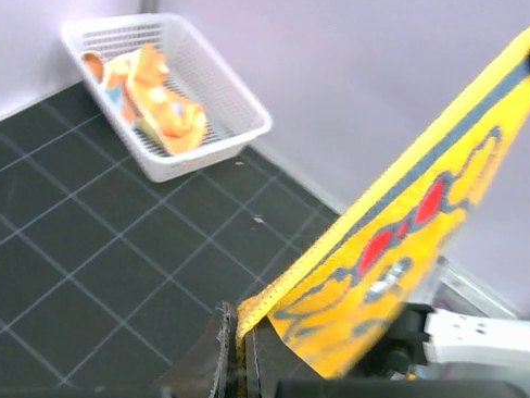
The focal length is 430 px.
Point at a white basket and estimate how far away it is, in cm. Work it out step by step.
Location: (202, 77)
Endpoints: (112, 17), (219, 160)
Apparent size = sqrt((219 - 112)^2 + (160 - 17)^2) = 179 px
Real size: about 33.3 cm
Depth = focal length * real size / apparent size = 430 * 33.3 / 179 = 80.0 cm
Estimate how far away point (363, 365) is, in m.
0.664
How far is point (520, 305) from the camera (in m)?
0.848
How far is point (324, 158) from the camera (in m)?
0.883
